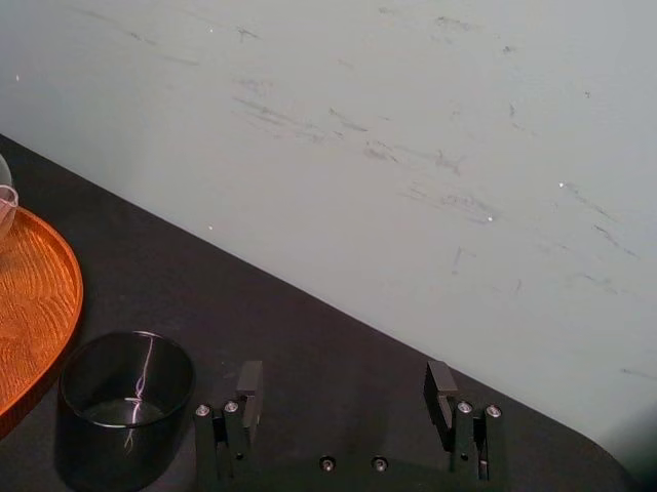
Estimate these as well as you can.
Q1. Tell me the distance from the viewpoint to the point at (207, 162).
A1. approx. 16.5 inches

Q2. How far from the point at (41, 226) is the point at (207, 162)?
A2. approx. 6.3 inches

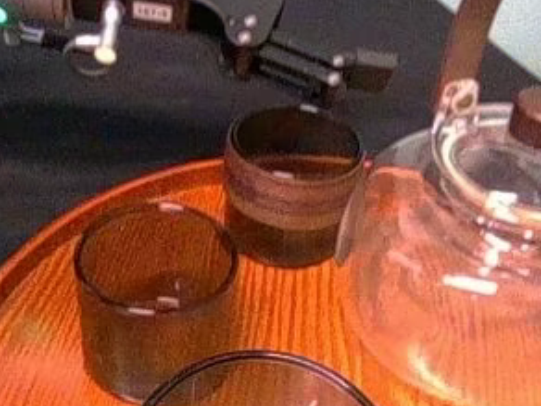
Q3. Tell me the distance from the viewpoint to the point at (501, 84).
A3. approx. 22.5 inches

Q4. How far from the point at (115, 32) is the point at (432, 286)?
A4. approx. 7.0 inches

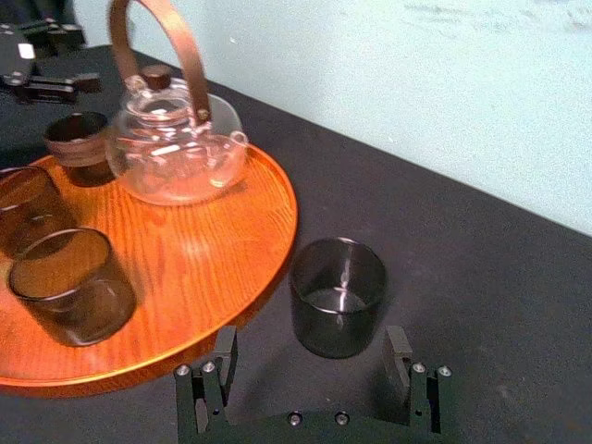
Q5. Tell me the distance from the viewpoint to the point at (524, 115).
A5. approx. 12.6 inches

Q6. How far from the point at (356, 269) is the point at (174, 339)?
A6. approx. 5.8 inches

